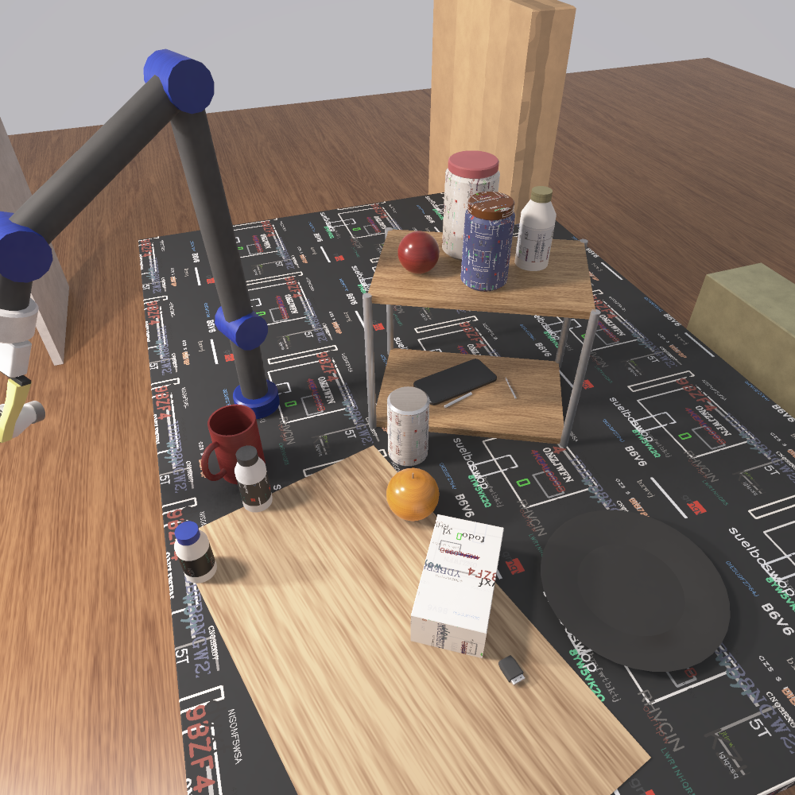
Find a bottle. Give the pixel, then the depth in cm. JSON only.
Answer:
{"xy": [194, 552], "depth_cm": 82.6}

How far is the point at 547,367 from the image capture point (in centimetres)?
119.8

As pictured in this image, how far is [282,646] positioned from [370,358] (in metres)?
0.436

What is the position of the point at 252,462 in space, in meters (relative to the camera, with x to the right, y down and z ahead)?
(-0.208, 0.093, 0.900)

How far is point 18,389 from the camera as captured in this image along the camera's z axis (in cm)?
77.0

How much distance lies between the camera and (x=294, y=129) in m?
4.179

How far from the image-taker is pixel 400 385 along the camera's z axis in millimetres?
1160

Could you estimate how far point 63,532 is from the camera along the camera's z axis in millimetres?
1743

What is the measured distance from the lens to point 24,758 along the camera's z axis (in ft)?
4.307

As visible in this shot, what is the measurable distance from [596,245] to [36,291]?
2.349 meters

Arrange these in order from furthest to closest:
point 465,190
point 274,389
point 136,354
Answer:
point 136,354
point 274,389
point 465,190

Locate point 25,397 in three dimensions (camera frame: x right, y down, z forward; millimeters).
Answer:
(-467, -1, 788)

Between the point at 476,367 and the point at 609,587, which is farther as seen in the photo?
the point at 476,367

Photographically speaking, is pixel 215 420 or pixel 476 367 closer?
pixel 215 420

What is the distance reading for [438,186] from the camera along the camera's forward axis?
6.746 ft

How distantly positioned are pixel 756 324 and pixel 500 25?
49.59 inches

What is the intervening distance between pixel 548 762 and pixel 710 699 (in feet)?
0.708

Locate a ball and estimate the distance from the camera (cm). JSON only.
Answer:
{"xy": [418, 252], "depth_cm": 92.2}

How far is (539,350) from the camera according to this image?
4.138 feet
